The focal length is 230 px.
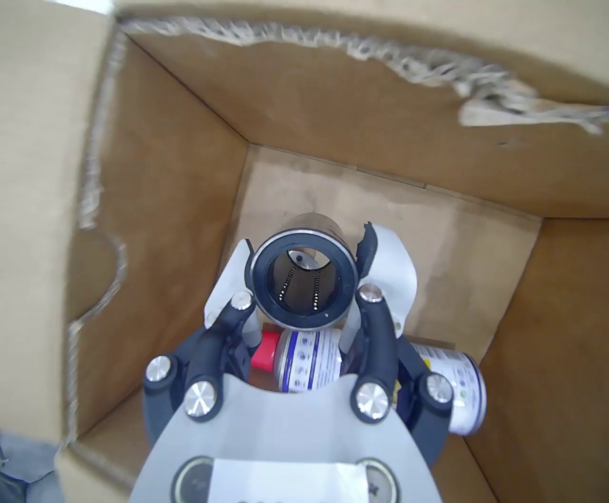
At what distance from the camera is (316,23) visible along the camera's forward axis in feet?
0.23

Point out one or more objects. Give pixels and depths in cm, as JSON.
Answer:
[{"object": "white can", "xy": [467, 395], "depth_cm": 15.9}, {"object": "red cap", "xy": [266, 352], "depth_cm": 20.4}]

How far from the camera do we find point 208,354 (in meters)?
0.07

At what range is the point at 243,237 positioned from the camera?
0.792 feet

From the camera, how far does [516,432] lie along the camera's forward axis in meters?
0.15

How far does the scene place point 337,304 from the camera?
0.336 ft

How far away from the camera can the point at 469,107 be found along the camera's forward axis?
0.244 ft

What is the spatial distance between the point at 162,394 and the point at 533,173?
19.7 centimetres

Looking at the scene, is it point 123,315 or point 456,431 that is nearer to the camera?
point 123,315

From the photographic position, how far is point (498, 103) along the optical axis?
0.07m

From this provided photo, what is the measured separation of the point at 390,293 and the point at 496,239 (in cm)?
18.7

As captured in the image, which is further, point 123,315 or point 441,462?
point 441,462

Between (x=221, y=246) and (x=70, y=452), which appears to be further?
(x=221, y=246)

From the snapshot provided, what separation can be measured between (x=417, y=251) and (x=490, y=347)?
120mm

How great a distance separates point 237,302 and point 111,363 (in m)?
0.12

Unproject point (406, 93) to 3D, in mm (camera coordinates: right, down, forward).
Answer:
(43, -58, 84)

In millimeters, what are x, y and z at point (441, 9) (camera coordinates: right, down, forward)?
(42, -67, 57)

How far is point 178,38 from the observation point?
3.37 inches
